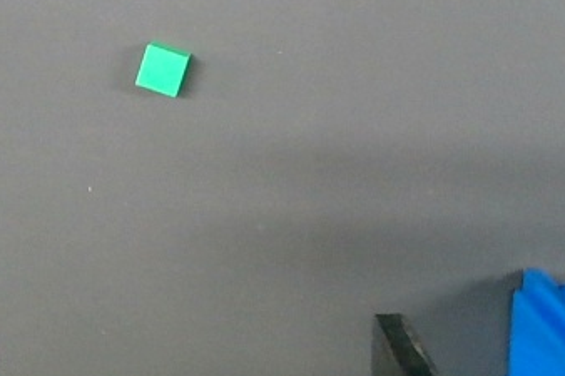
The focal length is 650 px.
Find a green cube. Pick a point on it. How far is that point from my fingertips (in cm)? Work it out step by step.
Where the fingertips would meet: at (185, 359), depth ≈ 16.4 cm
Green cube: at (162, 69), depth ≈ 53.7 cm
Ahead = object depth − fingertip depth = 53.7 − 16.4 = 37.3 cm
Right of the fingertips ≈ -4.2 cm
Down from the fingertips ≈ -9.9 cm
Distance = √(ahead² + right² + down²) = √(37.3² + (-4.2)² + (-9.9)²) = 38.8 cm
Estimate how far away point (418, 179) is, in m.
0.584
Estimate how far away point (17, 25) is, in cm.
56.5
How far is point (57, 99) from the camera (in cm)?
57.8
